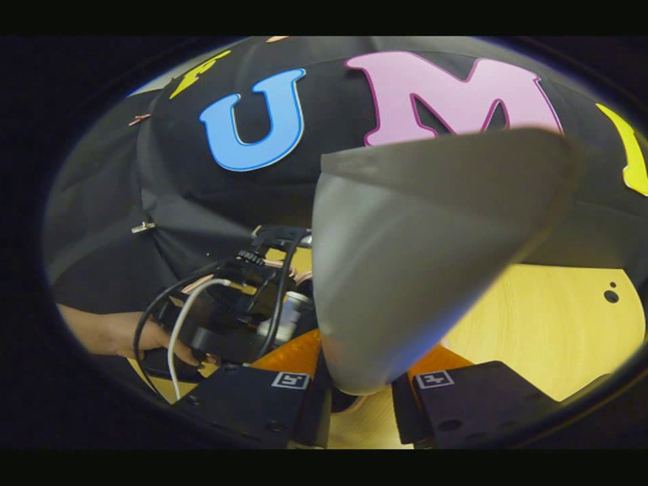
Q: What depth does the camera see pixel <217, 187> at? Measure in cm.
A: Roughly 51.2 centimeters.
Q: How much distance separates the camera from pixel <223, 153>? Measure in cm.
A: Around 44.5 centimeters.
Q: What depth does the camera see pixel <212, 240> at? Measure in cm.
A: Somewhere near 63.5 centimeters.
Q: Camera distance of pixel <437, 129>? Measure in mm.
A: Its depth is about 232 millimeters.
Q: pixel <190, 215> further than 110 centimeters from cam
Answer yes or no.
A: no
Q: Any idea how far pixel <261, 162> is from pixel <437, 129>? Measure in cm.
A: Straight line: 40.8 centimeters.
